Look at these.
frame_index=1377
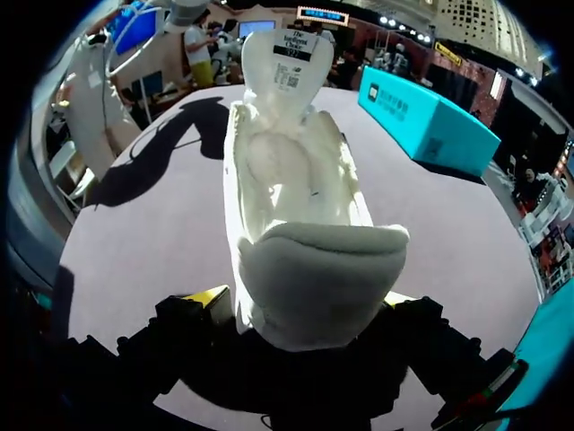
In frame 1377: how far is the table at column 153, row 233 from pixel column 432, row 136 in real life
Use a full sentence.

The distance of pixel column 432, row 136 from the table at column 153, row 233 is about 46.1 cm.

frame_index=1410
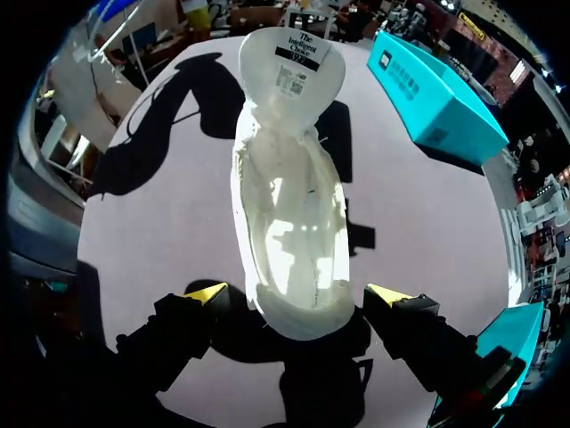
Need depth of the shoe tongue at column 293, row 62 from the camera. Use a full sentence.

The shoe tongue at column 293, row 62 appears at a camera distance of 10.2 cm.

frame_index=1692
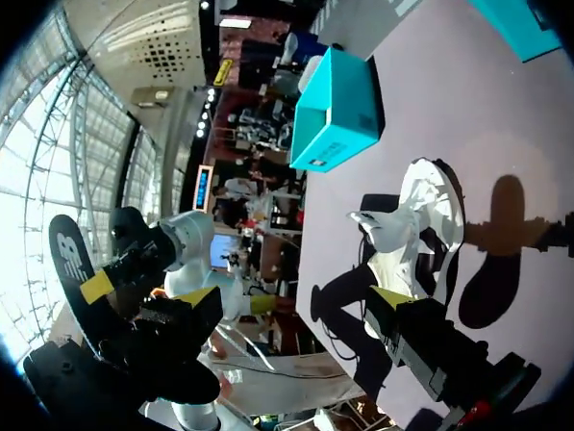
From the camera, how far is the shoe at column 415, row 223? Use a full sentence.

The camera depth at the shoe at column 415, row 223 is 23.2 cm.

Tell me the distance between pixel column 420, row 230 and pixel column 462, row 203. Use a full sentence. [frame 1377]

A straight line from pixel column 420, row 230 to pixel column 462, row 203 would be 16.4 cm long.

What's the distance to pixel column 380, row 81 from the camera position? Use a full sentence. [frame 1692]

Measured from the camera, pixel column 380, row 81 is 42.9 cm away.

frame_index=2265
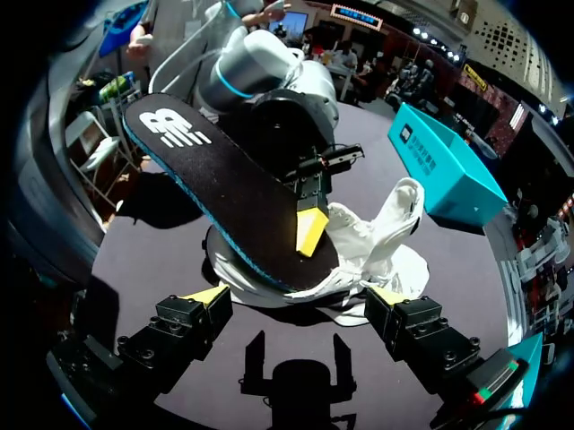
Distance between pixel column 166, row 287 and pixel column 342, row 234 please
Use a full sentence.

A straight line from pixel column 166, row 287 to pixel column 342, row 234 would be 23.0 cm long.

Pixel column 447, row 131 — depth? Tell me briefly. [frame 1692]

Pixel column 447, row 131 sits 24.4 cm from the camera.

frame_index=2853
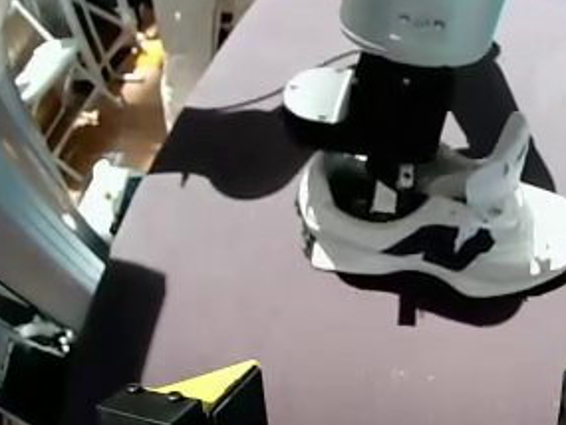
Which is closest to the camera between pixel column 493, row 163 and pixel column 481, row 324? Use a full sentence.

Between pixel column 481, row 324 and pixel column 493, row 163, the nearer to the camera turns out to be pixel column 493, row 163.

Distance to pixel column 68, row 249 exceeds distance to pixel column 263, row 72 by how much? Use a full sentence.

Seen from the camera, pixel column 68, row 249 lies further off than pixel column 263, row 72 by about 11.7 cm.

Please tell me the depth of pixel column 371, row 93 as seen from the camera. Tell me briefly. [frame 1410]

Pixel column 371, row 93 is at a depth of 34.3 cm.

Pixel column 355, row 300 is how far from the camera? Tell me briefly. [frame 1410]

Pixel column 355, row 300 is at a depth of 19.6 cm.

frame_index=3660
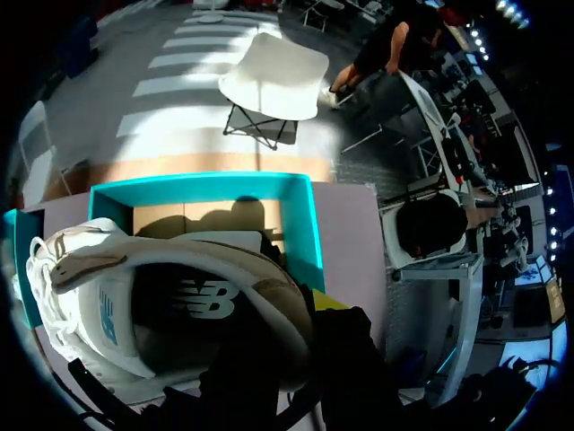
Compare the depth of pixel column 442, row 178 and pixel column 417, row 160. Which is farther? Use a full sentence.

In this photo, of pixel column 442, row 178 and pixel column 417, row 160, the more distant one is pixel column 417, row 160.

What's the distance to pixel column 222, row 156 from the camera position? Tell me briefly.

The camera depth at pixel column 222, row 156 is 113.7 cm.

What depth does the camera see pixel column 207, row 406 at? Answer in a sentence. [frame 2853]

The camera's distance to pixel column 207, row 406 comes out to 9.0 cm.

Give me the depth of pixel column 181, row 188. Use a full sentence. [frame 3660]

Seen from the camera, pixel column 181, row 188 lies at a depth of 25.3 cm.

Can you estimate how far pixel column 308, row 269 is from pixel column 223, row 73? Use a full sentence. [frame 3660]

Taking depth into account, pixel column 223, row 73 and pixel column 308, row 269 are 183.1 cm apart.

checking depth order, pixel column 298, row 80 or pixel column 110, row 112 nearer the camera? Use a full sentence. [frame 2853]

Comparing pixel column 298, row 80 and pixel column 110, row 112, the smaller distance from the camera belongs to pixel column 298, row 80.

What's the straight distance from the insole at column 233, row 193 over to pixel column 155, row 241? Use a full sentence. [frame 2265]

As the crow flies, the insole at column 233, row 193 to pixel column 155, row 241 is 20.7 cm.

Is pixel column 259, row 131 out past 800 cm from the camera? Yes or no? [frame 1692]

no

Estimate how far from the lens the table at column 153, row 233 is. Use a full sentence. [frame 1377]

The distance from the camera to the table at column 153, row 233 is 16.6 cm.

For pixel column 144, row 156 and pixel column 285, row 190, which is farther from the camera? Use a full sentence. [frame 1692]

Of pixel column 144, row 156 and pixel column 285, row 190, the camera is farther from pixel column 144, row 156.

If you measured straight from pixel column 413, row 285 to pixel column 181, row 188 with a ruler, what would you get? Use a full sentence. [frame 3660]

Pixel column 413, row 285 and pixel column 181, row 188 sit about 223.2 cm from each other.

